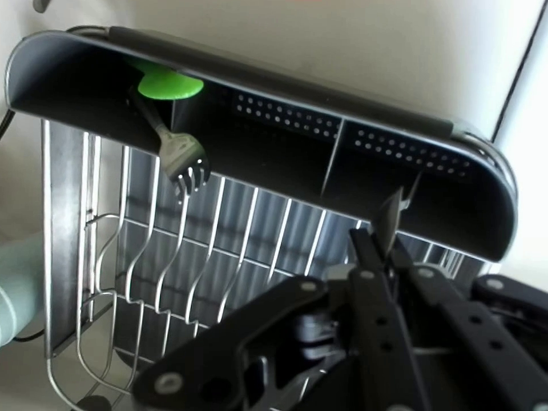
the dark caddy at <282, 76> distance from viewpoint: 0.244 m
depth of the bright green utensil at <168, 85>: 0.230 m
less depth (the metal fork at <180, 154> vs the metal spoon at <390, 220>): The metal spoon
larger camera distance the spot at pixel <391, 362> or the spot at pixel <412, 128>: The spot at pixel <412, 128>
